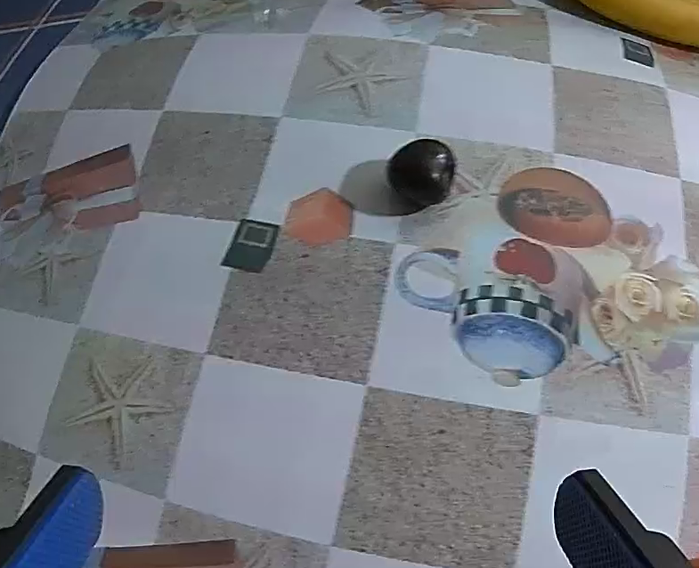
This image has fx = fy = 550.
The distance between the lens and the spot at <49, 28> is 0.34 meters.
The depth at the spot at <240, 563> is 0.18 meters.
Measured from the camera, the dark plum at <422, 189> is 0.22 meters away.
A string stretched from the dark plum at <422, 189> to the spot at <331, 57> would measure 0.11 meters.
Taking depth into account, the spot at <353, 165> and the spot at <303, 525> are 0.16 meters apart.
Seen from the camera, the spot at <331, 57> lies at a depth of 0.28 meters.
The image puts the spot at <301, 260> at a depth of 0.23 meters.
